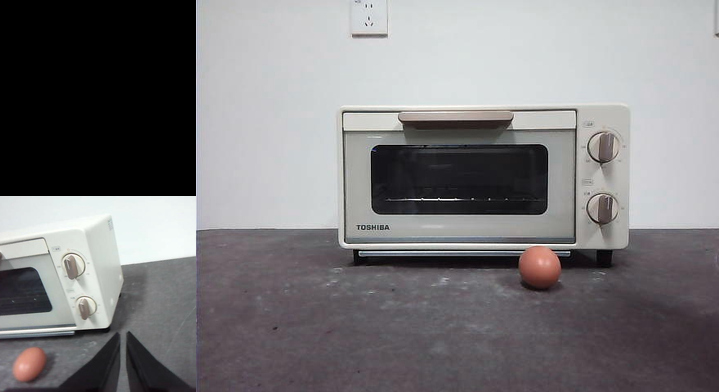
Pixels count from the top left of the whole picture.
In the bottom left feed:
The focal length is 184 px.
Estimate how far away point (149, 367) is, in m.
0.078
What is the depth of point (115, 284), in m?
0.408
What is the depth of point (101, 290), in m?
0.304
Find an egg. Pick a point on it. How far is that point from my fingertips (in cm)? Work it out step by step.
Where the fingertips would meet: at (123, 337), depth ≈ 12.3 cm
Egg: at (29, 363), depth ≈ 28.5 cm
Ahead = object depth − fingertip depth = 28.5 − 12.3 = 16.2 cm
Right of the fingertips ≈ -14.3 cm
Down from the fingertips ≈ 7.9 cm
Straight-line distance = √(ahead² + right² + down²) = √(16.2² + (-14.3)² + 7.9²) = 23.0 cm
